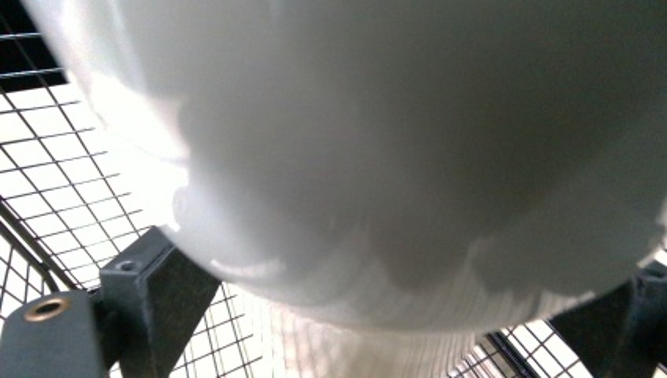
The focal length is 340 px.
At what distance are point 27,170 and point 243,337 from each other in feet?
0.805

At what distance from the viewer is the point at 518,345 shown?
0.608 ft

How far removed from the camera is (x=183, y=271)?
0.234ft

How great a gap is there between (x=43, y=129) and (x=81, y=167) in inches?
3.33

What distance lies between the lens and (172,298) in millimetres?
68

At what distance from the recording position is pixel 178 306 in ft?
0.233

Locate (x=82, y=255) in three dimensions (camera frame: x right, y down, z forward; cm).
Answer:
(-16.5, 4.4, 22.4)

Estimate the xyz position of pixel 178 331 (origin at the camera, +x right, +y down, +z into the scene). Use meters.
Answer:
(-0.033, 0.031, 0.073)

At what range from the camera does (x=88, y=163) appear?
0.293m

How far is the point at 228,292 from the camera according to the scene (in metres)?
0.207

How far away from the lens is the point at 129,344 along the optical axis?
6.2 cm

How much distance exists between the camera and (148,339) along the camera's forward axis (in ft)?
0.204

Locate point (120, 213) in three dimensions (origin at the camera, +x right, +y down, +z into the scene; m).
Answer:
(-0.158, 0.018, 0.253)

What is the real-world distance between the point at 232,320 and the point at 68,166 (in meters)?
0.214

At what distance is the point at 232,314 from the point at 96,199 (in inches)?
6.11

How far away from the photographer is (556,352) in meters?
0.185
